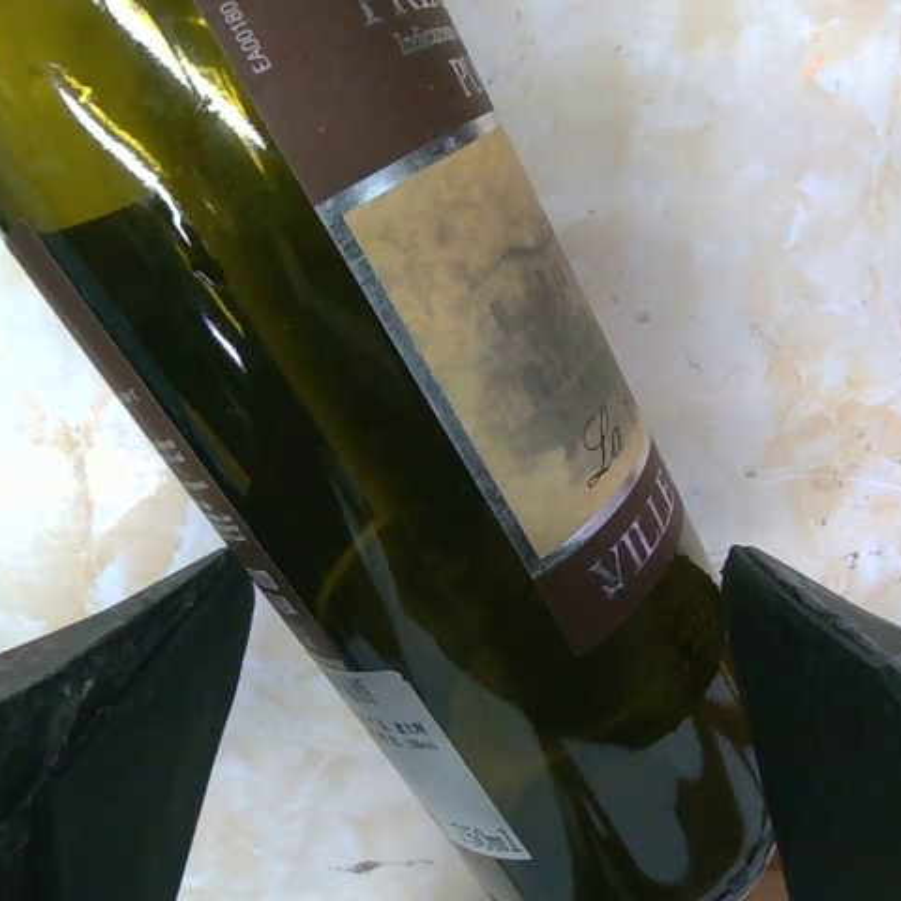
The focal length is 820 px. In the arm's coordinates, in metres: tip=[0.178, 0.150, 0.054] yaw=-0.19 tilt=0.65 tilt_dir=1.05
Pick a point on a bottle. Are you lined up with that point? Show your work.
Bottle: at (235, 160)
Going straight down, the gripper lands at: (487, 567)
Offset right in the picture ≈ -0.037 m
Offset up in the picture ≈ 0.067 m
Picture right, in the arm's axes = (cos(yaw), sin(yaw)) = (cos(-0.19), sin(-0.19)) = (0.982, -0.189)
Picture up, in the arm's axes = (-sin(yaw), cos(yaw)) = (0.189, 0.982)
Move = offset right × picture right + offset up × picture up = -0.037 × (0.982, -0.189) + 0.067 × (0.189, 0.982) = (-0.024, 0.073) m
Goal = tip + move = (0.178, 0.150) + (-0.024, 0.073) = (0.154, 0.223) m
Distance to move = √((-0.024)² + 0.073²) = 0.077 m
Lined up (within 0.02 m)? 0.077 ≥ 0.02, so no
